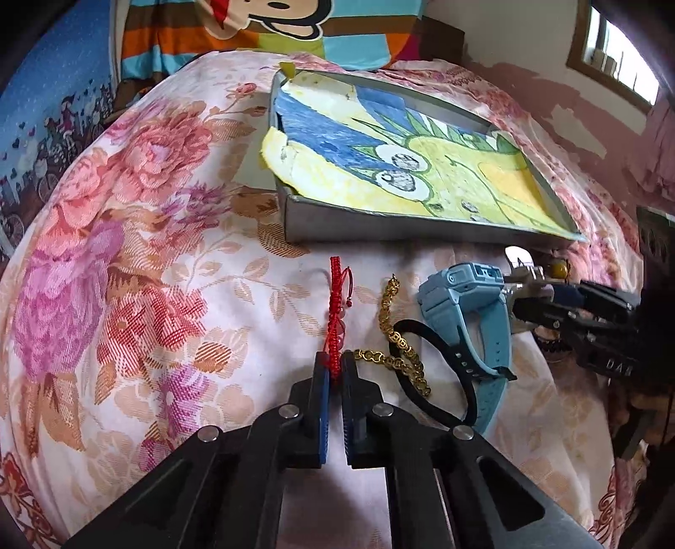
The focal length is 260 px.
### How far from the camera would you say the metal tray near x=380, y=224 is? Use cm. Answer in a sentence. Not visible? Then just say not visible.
The depth is 13.8 cm.

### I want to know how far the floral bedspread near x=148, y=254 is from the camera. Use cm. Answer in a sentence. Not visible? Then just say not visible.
I'd say 11.7 cm.

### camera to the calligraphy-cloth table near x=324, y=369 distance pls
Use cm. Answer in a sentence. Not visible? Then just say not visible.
not visible

